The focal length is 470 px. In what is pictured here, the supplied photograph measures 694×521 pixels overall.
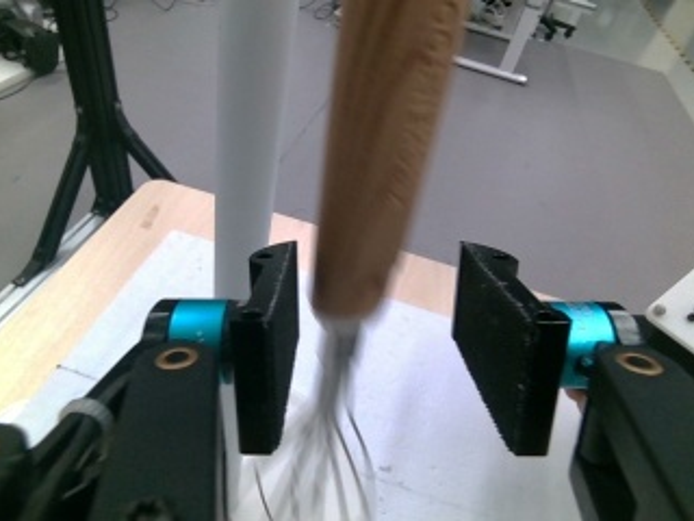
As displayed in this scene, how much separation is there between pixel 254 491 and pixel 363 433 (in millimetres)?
106

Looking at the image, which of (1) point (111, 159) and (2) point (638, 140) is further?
(2) point (638, 140)

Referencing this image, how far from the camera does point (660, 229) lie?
1938 mm

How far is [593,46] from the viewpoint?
3579mm

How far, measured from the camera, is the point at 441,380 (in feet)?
1.52

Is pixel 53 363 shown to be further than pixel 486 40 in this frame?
No

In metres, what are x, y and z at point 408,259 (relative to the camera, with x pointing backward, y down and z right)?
(-0.597, -0.001, 0.077)

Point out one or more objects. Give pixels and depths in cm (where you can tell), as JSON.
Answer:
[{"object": "wooden handle", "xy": [384, 153]}, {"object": "pole", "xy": [248, 120], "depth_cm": 12.3}]

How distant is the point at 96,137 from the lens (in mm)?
1190

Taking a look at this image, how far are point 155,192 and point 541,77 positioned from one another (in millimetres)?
2893

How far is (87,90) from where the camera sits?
1093 mm

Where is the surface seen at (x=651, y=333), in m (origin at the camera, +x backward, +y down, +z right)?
(-0.279, 0.043, 0.178)

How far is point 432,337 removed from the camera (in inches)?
19.70

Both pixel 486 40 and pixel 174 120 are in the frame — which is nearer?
pixel 174 120

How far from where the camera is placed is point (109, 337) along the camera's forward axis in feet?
1.39

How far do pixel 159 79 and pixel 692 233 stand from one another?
93.00 inches

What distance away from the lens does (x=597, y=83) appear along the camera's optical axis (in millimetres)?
3023

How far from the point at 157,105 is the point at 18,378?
1754 millimetres
